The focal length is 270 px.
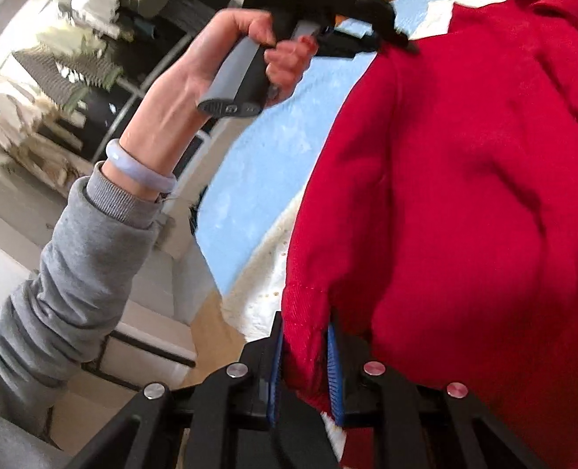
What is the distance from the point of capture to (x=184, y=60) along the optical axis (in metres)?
0.176

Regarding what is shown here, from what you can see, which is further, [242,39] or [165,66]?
[165,66]

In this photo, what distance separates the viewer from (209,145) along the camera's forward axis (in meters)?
2.290

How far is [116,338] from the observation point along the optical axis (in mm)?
1252

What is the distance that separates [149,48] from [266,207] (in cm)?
261.9

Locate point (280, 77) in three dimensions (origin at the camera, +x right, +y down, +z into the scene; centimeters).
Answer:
(-0.8, -12.7, 19.4)

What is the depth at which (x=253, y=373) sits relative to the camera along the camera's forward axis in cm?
7.1

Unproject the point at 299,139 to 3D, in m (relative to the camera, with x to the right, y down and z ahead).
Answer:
(0.019, -0.196, 0.537)

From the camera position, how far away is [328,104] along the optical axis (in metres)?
0.524

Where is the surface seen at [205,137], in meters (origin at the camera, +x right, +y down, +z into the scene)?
(-0.781, -0.908, 2.331)

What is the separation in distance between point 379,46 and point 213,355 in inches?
57.18

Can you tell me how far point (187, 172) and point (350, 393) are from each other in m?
2.516

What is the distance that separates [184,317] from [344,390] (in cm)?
194.5

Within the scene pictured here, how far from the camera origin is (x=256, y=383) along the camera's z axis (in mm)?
67

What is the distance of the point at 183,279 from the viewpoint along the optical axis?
2139 millimetres

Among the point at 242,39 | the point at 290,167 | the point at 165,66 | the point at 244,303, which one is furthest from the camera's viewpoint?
the point at 165,66

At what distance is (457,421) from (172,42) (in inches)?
116.98

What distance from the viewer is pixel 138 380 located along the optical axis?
1375mm

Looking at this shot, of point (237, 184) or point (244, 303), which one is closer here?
point (244, 303)

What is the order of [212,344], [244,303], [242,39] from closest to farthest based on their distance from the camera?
[242,39] → [244,303] → [212,344]

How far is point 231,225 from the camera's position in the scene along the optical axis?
0.569 m

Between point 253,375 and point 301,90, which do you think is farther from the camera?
point 301,90

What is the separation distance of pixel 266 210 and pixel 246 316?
21.0 centimetres
